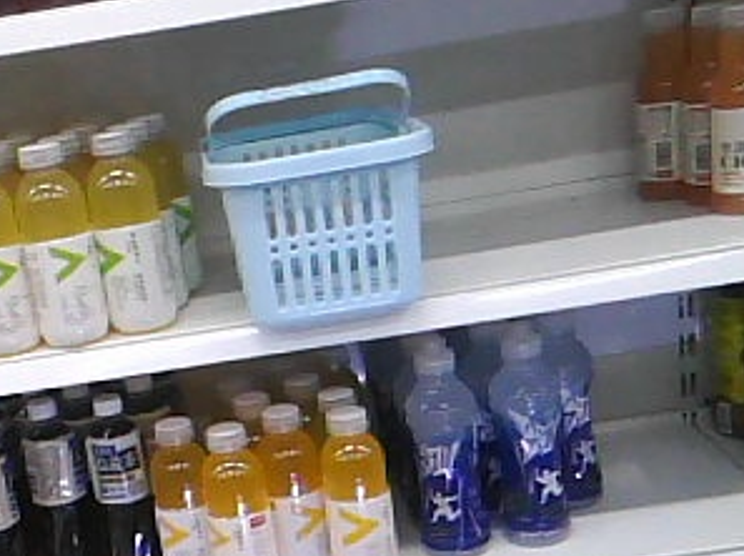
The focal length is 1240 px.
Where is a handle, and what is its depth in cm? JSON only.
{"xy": [361, 78], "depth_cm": 102.0}
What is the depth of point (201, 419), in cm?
133.3
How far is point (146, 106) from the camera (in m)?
1.411
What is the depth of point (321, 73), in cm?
139.7
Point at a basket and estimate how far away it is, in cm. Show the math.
Position in the image: (321, 186)
Edge pixels: (228, 218), (416, 184)
Apparent size = √((416 - 228)² + (218 - 184)²) = 191 px
Actual size ≈ 16.0 cm
Depth = focal length × actual size / apparent size = 1240 × 16.0 / 191 = 103.9 cm
